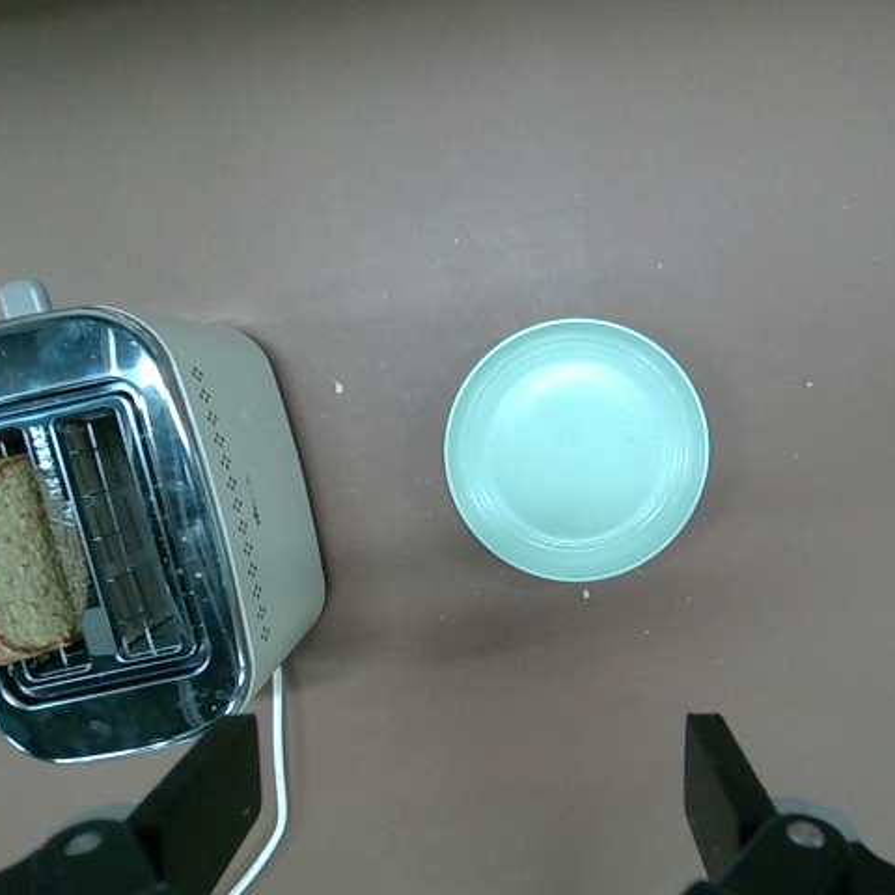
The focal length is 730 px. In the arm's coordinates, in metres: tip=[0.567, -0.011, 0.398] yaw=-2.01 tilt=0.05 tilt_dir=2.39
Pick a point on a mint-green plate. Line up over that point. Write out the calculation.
Mint-green plate: at (578, 433)
Spot straight below the gripper: (515, 466)
Error right in the image ≈ 0.049 m
Error up in the image ≈ 0.025 m
Image right, in the arm's axes = (cos(yaw), sin(yaw)) = (cos(-2.01), sin(-2.01)) = (-0.425, -0.905)
Image up, in the arm's axes = (-sin(yaw), cos(yaw)) = (0.905, -0.425)
Move = error right × image right + error up × image up = 0.049 × (-0.425, -0.905) + 0.025 × (0.905, -0.425) = (0.002, -0.055) m
New position = tip + move = (0.567, -0.011) + (0.002, -0.055) = (0.569, -0.066) m
Length of the move = √(0.002² + (-0.055)²) = 0.055 m
Already lined up (within 0.02 m)? 0.055 ≥ 0.02, so no
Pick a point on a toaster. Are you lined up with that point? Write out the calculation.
Toaster: at (151, 427)
Spot straight below the gripper: (515, 466)
Error right in the image ≈ -0.188 m
Error up in the image ≈ 0.051 m
Image right, in the arm's axes = (cos(yaw), sin(yaw)) = (cos(-2.01), sin(-2.01)) = (-0.425, -0.905)
Image up, in the arm's axes = (-sin(yaw), cos(yaw)) = (0.905, -0.425)
Move = error right × image right + error up × image up = -0.188 × (-0.425, -0.905) + 0.051 × (0.905, -0.425) = (0.126, 0.148) m
New position = tip + move = (0.567, -0.011) + (0.126, 0.148) = (0.693, 0.137) m
Length of the move = √(0.126² + 0.148²) = 0.194 m
Lined up (within 0.02 m)? 0.194 ≥ 0.02, so no
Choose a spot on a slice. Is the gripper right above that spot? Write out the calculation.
Slice: at (12, 588)
Spot straight below the gripper: (515, 466)
Error right in the image ≈ -0.255 m
Error up in the image ≈ -0.028 m
Image right, in the arm's axes = (cos(yaw), sin(yaw)) = (cos(-2.01), sin(-2.01)) = (-0.425, -0.905)
Image up, in the arm's axes = (-sin(yaw), cos(yaw)) = (0.905, -0.425)
Move = error right × image right + error up × image up = -0.255 × (-0.425, -0.905) + (-0.028) × (0.905, -0.425) = (0.083, 0.243) m
New position = tip + move = (0.567, -0.011) + (0.083, 0.243) = (0.650, 0.232) m
Length of the move = √(0.083² + 0.243²) = 0.257 m
Lined up (within 0.02 m)? 0.257 ≥ 0.02, so no
